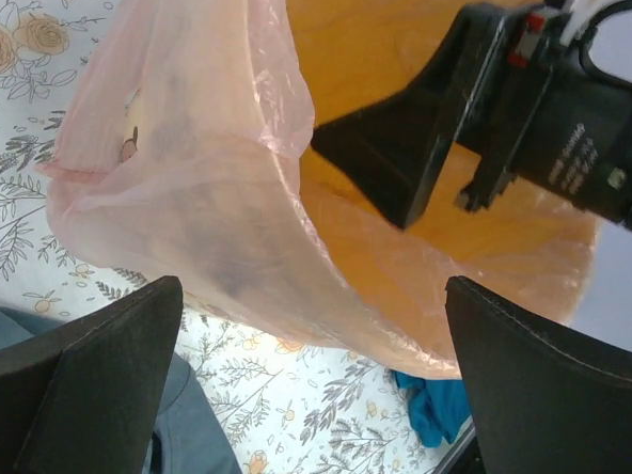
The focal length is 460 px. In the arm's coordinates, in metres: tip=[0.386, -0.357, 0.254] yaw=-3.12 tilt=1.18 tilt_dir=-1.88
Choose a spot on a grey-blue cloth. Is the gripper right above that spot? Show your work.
Grey-blue cloth: pixel (189, 449)
Where the gripper would land: (118, 298)
Error right in the image ≈ 0.053 m
Error up in the image ≈ -0.107 m
Image right, in the arm's axes = (cos(yaw), sin(yaw)) = (cos(-3.12), sin(-3.12)) = (-1.000, -0.022)
Image up, in the arm's axes = (-sin(yaw), cos(yaw)) = (0.022, -1.000)
Move = error right × image right + error up × image up = 0.053 × (-1.000, -0.022) + (-0.107) × (0.022, -1.000) = (-0.055, 0.106) m
New position = tip + move = (0.386, -0.357) + (-0.055, 0.106) = (0.331, -0.251) m
Distance to move = √((-0.055)² + 0.106²) = 0.119 m
Lined up (within 0.02 m)? 0.119 ≥ 0.02, so no
